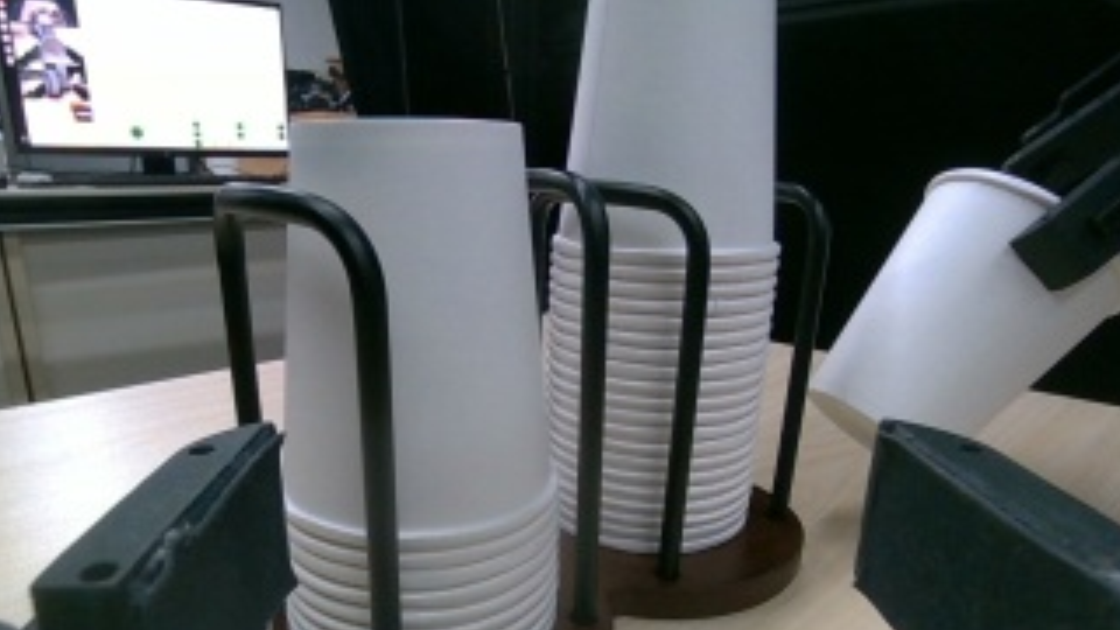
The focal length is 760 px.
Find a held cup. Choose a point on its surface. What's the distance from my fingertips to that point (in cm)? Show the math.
Where the fingertips would meet: pixel (566, 467), depth ≈ 11.4 cm
Held cup: pixel (964, 313), depth ≈ 25.2 cm
Forward = object depth − fingertip depth = 25.2 − 11.4 = 13.8 cm
Right of the fingertips ≈ 14.5 cm
Down from the fingertips ≈ -4.2 cm
Straight-line distance = √(forward² + right² + down²) = √(13.8² + 14.5² + (-4.2)²) = 20.5 cm
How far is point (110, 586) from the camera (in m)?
0.061
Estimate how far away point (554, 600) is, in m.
0.210
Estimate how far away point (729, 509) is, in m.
0.257
